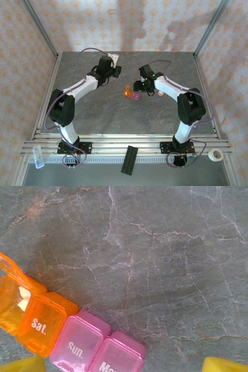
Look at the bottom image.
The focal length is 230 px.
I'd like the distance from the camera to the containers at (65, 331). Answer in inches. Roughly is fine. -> The containers at (65, 331) sits about 6 inches away.
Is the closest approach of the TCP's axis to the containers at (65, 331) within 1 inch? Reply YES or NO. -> NO
